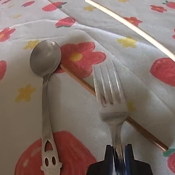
the fork at 112,111 distance from lens	14.1 centimeters
nearer to lens (the spot at 155,156 / the spot at 96,10)	The spot at 155,156
viewer distance to the brown chopstick at 145,131	13.4 centimeters
the spot at 66,44 depth	22.4 centimeters
